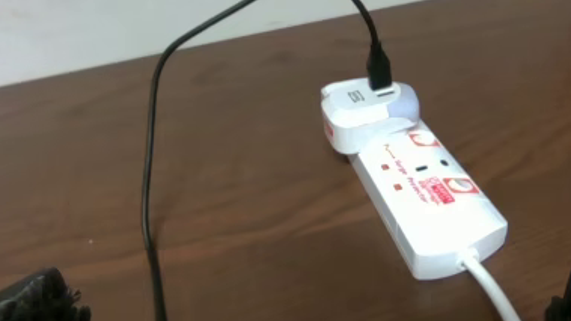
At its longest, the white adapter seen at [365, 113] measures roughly 6.9 centimeters.
